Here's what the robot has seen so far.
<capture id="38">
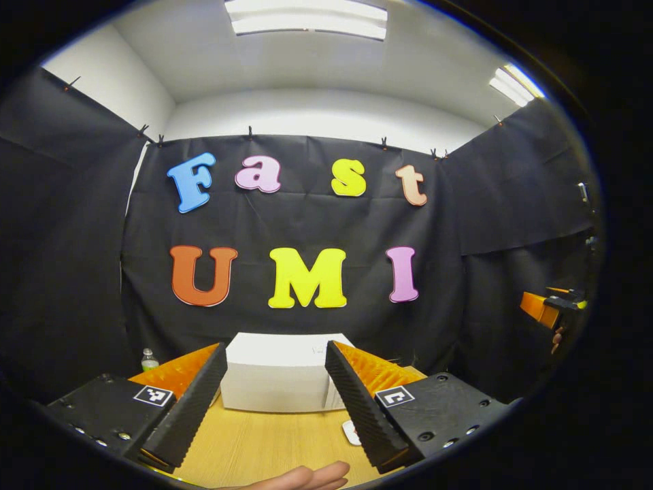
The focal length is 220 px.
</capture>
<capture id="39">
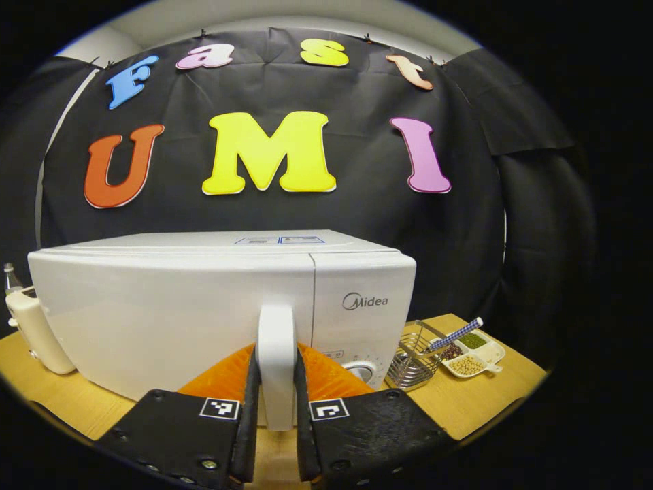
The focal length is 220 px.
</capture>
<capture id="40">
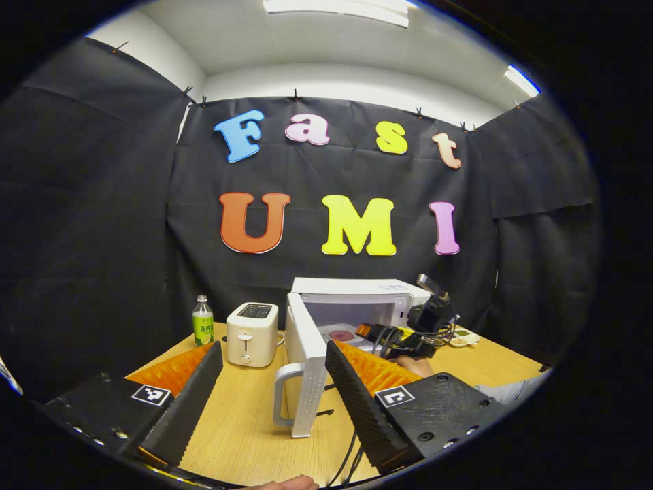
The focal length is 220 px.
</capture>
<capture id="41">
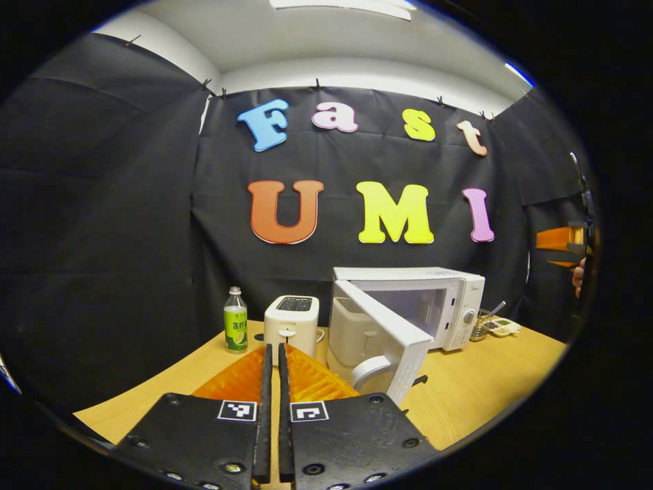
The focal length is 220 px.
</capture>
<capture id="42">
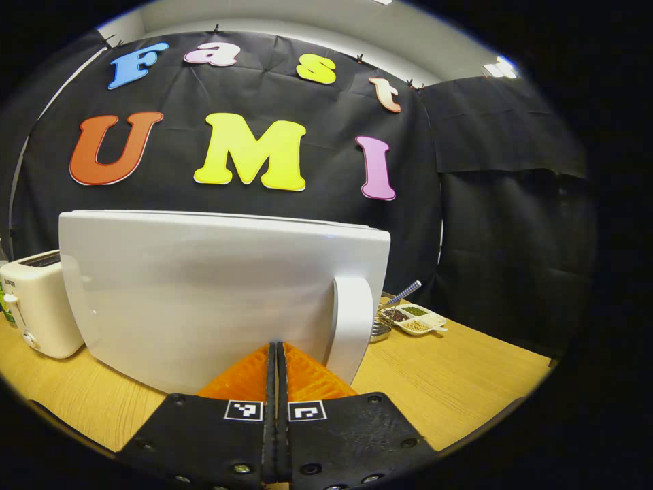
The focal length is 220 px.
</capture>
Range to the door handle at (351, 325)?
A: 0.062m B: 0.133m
B
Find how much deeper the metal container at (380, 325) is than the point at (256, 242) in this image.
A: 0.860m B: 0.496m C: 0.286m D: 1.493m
C
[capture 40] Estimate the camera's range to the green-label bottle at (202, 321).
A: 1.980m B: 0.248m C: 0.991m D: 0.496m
D
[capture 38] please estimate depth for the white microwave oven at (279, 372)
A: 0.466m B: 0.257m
A
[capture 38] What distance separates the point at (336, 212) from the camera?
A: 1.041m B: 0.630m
A
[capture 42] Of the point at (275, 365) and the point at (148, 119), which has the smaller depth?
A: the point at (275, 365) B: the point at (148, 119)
A
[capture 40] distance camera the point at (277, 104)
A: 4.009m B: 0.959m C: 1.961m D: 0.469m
B
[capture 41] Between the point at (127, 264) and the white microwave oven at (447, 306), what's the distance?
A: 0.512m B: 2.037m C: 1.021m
C
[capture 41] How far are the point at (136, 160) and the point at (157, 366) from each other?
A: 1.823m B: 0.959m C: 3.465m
B
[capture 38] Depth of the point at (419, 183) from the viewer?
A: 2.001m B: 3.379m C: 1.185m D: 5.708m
C
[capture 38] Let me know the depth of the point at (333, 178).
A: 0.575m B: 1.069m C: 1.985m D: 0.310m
B
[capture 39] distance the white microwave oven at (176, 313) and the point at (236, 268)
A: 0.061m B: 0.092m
A
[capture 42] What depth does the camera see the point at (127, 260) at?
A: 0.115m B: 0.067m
A
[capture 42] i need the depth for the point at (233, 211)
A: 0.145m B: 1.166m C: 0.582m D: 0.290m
C
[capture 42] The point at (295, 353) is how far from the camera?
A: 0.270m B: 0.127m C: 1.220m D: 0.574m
B
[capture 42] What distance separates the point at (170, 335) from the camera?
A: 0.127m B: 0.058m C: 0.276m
A
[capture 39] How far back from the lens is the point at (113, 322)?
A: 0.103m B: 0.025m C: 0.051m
A
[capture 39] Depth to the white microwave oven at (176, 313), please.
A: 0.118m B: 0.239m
A
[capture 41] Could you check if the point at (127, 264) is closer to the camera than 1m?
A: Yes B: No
A
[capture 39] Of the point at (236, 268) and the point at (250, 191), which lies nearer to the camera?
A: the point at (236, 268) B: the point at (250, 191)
A
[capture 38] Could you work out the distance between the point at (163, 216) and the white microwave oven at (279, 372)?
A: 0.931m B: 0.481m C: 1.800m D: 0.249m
A
